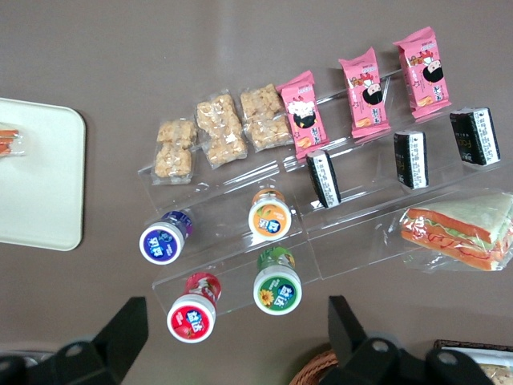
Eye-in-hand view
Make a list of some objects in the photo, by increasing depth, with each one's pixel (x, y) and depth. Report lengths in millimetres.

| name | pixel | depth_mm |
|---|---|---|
| wrapped sandwich | [477, 232] | 316 |
| blue-capped white bottle | [163, 241] | 402 |
| pink snack packet | [419, 54] | 451 |
| pink snack packet | [362, 77] | 457 |
| pink snack packet | [298, 96] | 464 |
| wrapped cereal bar | [264, 127] | 491 |
| wrapped cereal bar | [173, 164] | 499 |
| wrapped cereal bar | [217, 117] | 503 |
| white tray | [42, 190] | 566 |
| clear plastic tray | [373, 237] | 574 |
| clear plastic tray | [324, 243] | 578 |

